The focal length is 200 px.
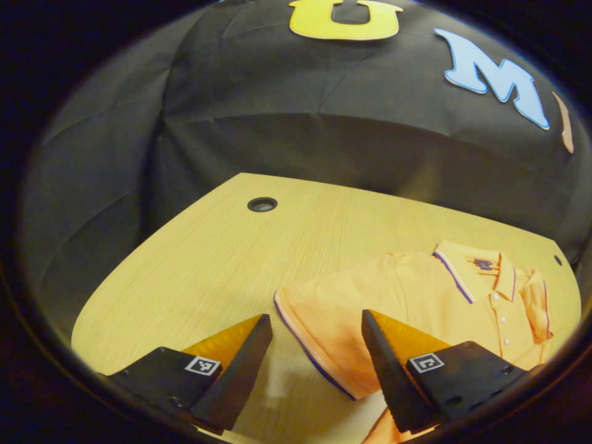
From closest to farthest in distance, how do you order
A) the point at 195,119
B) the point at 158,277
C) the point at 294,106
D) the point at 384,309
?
1. the point at 384,309
2. the point at 158,277
3. the point at 294,106
4. the point at 195,119

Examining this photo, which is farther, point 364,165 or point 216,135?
point 216,135

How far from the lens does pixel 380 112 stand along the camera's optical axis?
1.142 feet

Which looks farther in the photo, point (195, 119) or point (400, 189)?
point (195, 119)

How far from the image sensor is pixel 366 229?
1.004 ft

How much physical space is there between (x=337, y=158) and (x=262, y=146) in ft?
0.676

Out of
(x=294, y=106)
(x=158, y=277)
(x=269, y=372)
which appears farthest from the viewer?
(x=294, y=106)

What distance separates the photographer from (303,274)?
22.2 centimetres

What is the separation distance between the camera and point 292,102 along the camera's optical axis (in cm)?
40.5

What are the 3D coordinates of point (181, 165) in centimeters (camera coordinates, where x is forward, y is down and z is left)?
(61.6, -23.6, 42.8)

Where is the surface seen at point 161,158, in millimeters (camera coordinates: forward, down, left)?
(615, -288, 545)

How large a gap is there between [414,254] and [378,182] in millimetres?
256

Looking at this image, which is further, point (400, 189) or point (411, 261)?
point (400, 189)

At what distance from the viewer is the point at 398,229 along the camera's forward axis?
30.4 centimetres

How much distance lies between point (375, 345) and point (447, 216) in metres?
0.395

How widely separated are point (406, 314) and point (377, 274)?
0.070 metres

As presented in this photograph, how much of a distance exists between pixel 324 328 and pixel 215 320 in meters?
0.107

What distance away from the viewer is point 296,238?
0.285 metres

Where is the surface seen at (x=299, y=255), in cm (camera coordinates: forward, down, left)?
(25.3, 5.0, -0.4)

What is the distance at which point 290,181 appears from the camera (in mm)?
480

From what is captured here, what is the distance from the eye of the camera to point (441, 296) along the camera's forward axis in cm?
17.2

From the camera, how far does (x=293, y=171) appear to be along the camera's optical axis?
0.506 metres

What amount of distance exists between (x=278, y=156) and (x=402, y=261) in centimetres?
41.7
